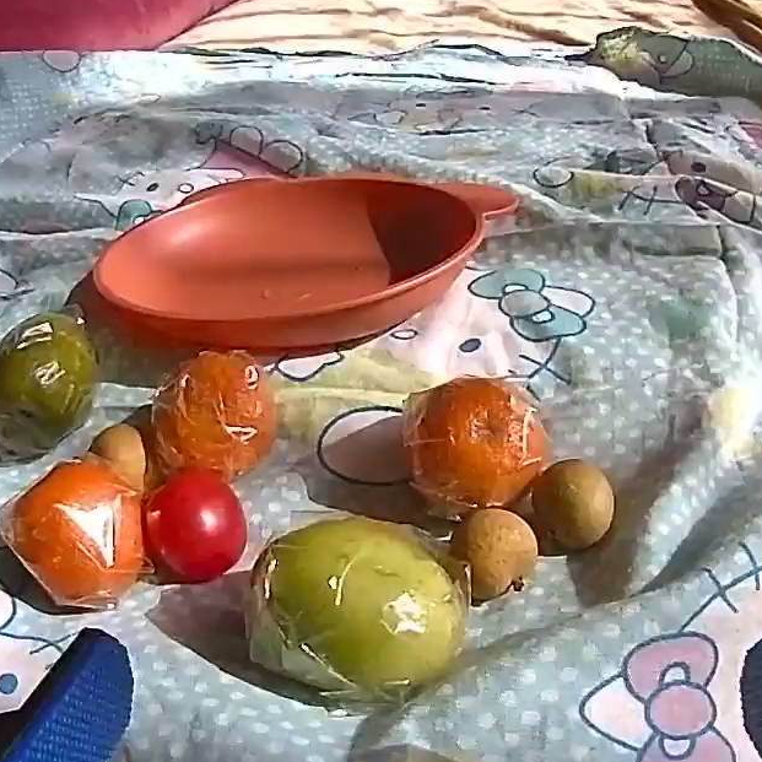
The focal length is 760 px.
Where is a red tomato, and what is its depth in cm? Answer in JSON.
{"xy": [196, 528], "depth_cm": 19.6}
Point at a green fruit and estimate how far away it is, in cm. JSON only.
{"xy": [39, 378], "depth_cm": 21.9}
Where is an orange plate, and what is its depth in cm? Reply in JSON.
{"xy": [312, 261], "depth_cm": 31.3}
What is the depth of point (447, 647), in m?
0.16
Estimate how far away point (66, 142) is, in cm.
43.6
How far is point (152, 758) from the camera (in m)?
0.15
